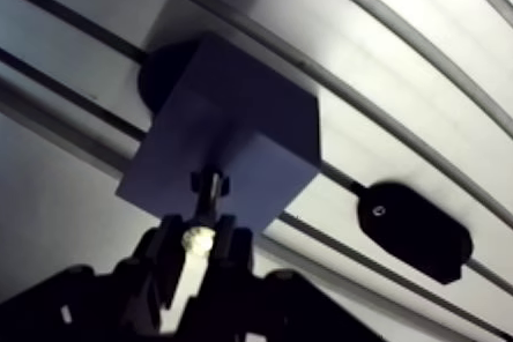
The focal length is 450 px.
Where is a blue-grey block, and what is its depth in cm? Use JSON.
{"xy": [237, 116], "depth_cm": 18.6}
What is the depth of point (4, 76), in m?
0.25
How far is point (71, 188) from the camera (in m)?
0.29
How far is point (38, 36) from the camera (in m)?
0.23
